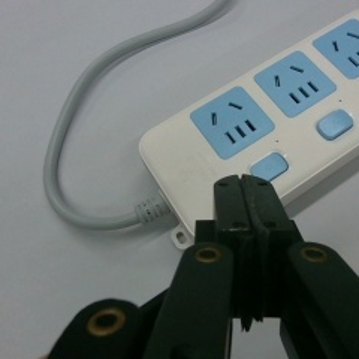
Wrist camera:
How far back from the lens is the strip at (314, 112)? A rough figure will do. 16 cm or so.
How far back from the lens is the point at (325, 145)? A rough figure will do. 16 cm or so.
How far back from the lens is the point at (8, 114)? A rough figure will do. 23 cm or so.
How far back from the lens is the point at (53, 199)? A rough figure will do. 19 cm or so.
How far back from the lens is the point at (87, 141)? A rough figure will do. 22 cm or so.
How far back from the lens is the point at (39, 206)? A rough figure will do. 20 cm or so.
